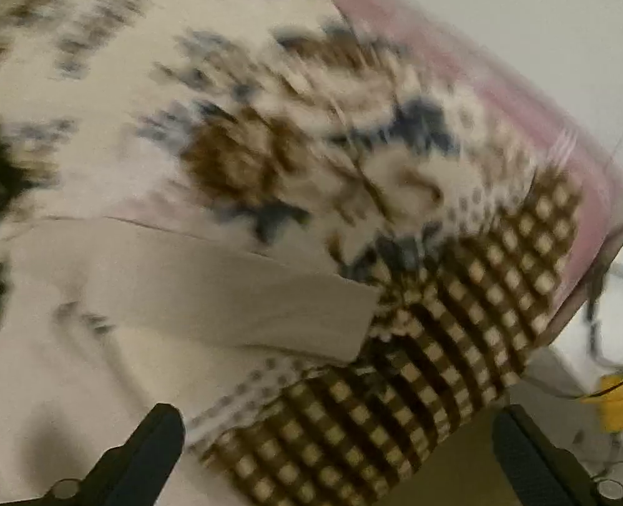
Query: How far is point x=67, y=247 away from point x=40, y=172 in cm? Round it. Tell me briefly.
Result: Approximately 6 cm.
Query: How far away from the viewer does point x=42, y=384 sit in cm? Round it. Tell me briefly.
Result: 14 cm.
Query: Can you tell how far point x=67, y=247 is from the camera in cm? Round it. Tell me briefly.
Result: Approximately 16 cm.
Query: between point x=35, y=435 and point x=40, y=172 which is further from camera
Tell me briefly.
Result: My answer is point x=40, y=172.
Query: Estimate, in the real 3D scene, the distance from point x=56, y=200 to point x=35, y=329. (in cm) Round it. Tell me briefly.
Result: About 7 cm.
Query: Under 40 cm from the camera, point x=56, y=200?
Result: yes
